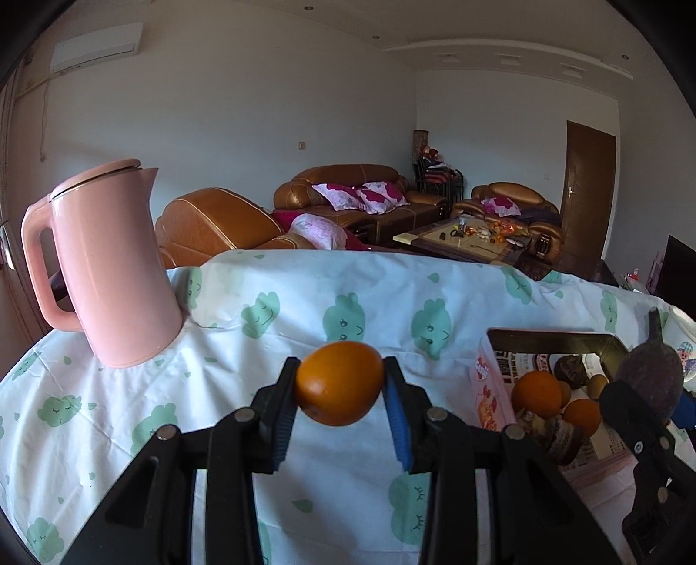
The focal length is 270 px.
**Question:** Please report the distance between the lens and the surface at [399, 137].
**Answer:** roughly 3595 millimetres

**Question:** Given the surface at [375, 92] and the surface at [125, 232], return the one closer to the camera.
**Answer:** the surface at [125, 232]

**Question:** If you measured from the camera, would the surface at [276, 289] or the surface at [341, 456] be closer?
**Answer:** the surface at [341, 456]

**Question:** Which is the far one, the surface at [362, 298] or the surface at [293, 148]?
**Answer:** the surface at [293, 148]

